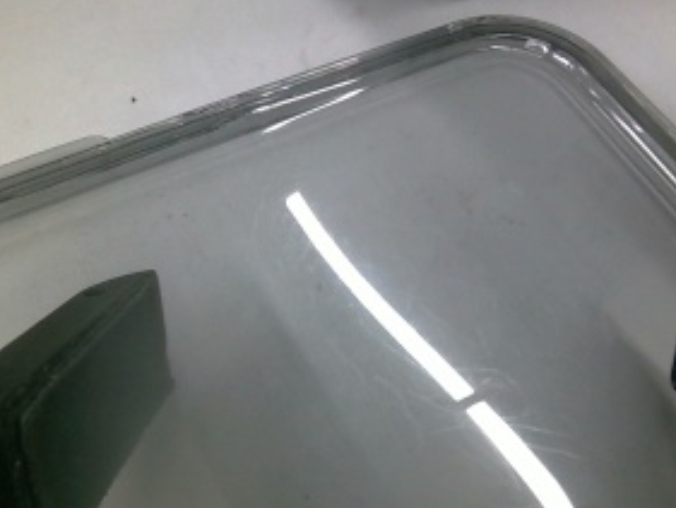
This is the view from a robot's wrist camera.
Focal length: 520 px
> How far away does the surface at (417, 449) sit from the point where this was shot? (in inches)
4 in
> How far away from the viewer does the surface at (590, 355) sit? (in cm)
10 cm
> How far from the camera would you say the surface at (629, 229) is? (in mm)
114 mm
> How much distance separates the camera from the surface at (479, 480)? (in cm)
9 cm
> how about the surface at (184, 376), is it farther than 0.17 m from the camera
no
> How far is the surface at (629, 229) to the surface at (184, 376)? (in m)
0.10 m
